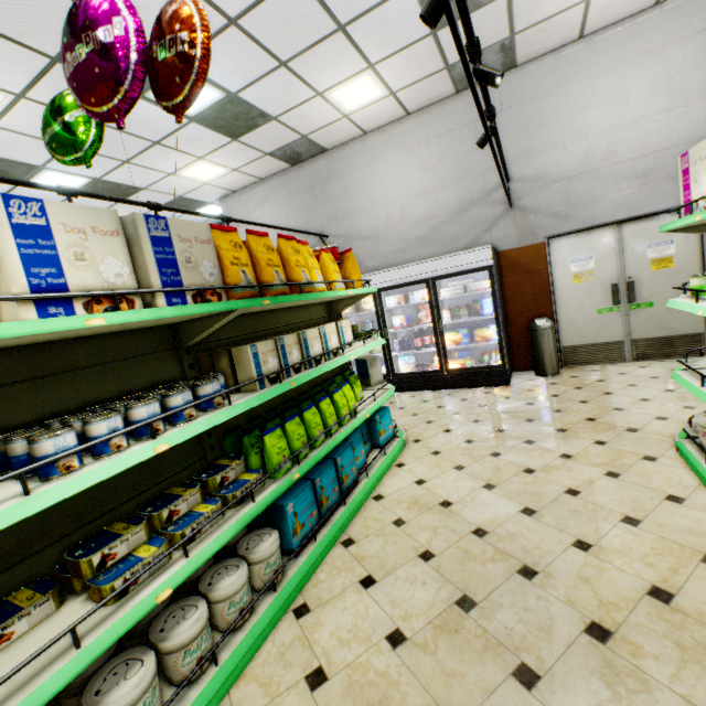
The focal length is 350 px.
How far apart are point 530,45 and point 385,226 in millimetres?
3378

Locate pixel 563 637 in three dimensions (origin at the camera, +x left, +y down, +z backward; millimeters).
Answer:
(-1027, 1389, -1726)

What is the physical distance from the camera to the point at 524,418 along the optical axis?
4406 millimetres

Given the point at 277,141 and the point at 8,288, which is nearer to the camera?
the point at 8,288

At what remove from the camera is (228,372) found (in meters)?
2.35

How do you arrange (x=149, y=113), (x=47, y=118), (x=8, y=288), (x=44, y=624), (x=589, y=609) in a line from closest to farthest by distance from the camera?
1. (x=8, y=288)
2. (x=44, y=624)
3. (x=589, y=609)
4. (x=47, y=118)
5. (x=149, y=113)

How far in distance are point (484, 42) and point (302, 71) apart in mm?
2574

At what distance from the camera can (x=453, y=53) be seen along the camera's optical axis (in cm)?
503

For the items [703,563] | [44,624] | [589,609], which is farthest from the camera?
[703,563]

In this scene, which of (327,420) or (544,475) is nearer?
(327,420)

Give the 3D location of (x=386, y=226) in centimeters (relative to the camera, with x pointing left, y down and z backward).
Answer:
(-68, -255, -712)

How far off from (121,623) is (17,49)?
5.42 metres

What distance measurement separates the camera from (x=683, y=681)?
4.79ft

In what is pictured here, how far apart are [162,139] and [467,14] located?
5483 millimetres

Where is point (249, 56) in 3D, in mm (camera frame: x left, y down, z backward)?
(1274, -3658, -4359)

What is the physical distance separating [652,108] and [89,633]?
7.93 metres

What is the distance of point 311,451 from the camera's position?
2.69 metres

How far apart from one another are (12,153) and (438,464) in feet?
24.9

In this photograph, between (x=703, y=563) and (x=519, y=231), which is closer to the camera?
(x=703, y=563)

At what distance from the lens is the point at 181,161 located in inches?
260

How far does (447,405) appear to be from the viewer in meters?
5.46

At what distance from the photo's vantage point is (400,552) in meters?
2.51

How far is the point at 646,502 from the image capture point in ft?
8.32
